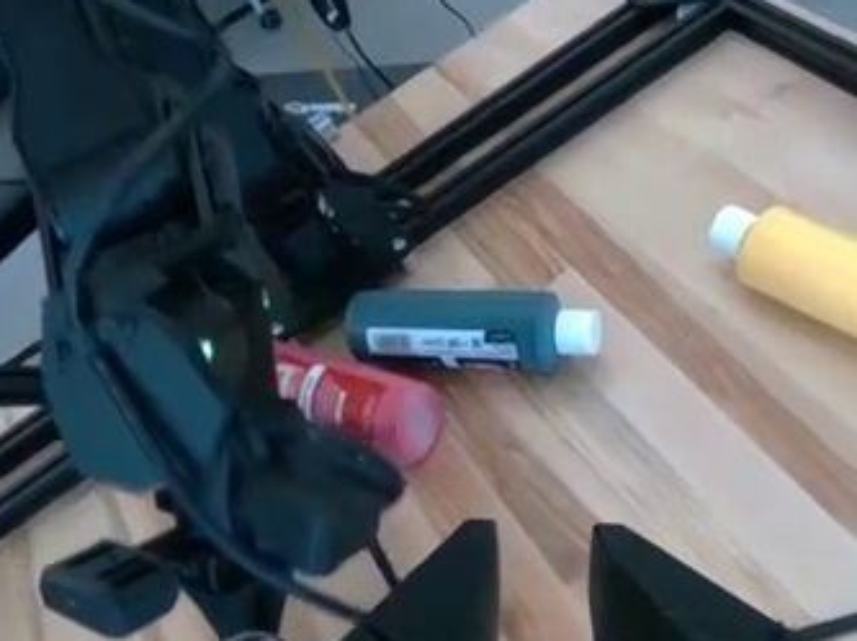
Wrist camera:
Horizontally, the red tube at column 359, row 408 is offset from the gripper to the left.
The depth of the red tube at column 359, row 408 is 51.1 cm.
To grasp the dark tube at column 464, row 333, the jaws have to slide left.
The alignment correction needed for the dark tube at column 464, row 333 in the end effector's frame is 1.3 cm to the left and 8.0 cm down.
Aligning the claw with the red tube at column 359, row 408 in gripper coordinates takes 7.7 cm to the left and 12.1 cm down.
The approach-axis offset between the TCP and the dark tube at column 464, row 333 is 40.4 cm.
